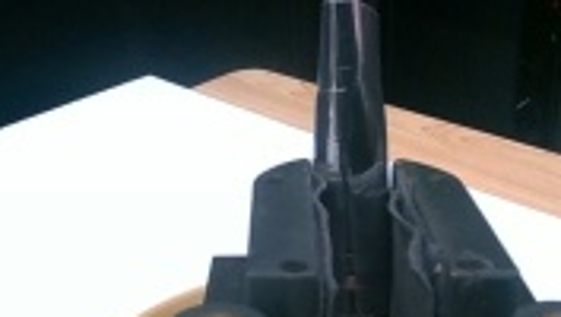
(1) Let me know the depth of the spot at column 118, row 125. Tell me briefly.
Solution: The spot at column 118, row 125 has a depth from the camera of 46.8 cm.
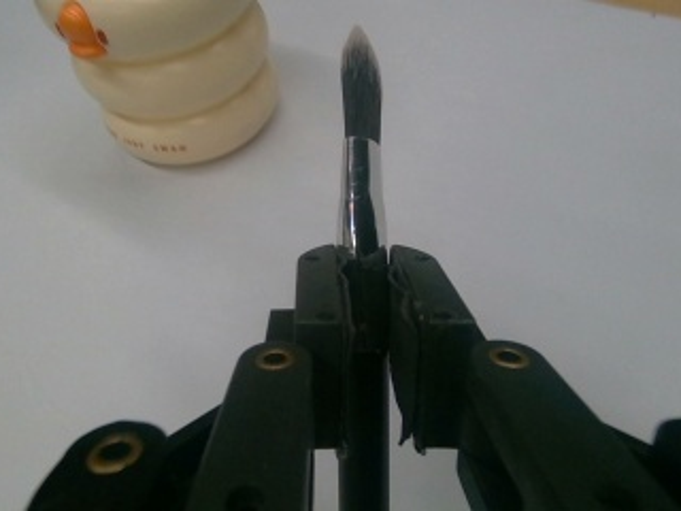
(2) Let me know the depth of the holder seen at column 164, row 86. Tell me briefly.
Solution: The holder seen at column 164, row 86 has a depth from the camera of 21.5 cm.
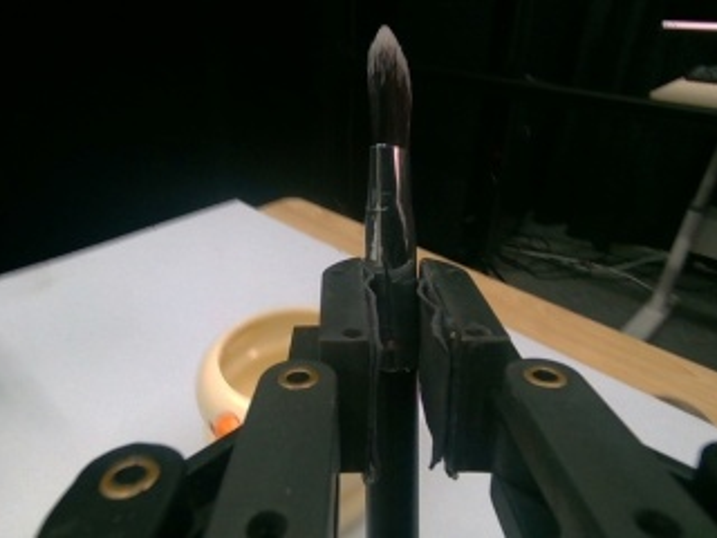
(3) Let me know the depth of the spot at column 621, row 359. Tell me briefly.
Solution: The spot at column 621, row 359 has a depth from the camera of 44.3 cm.
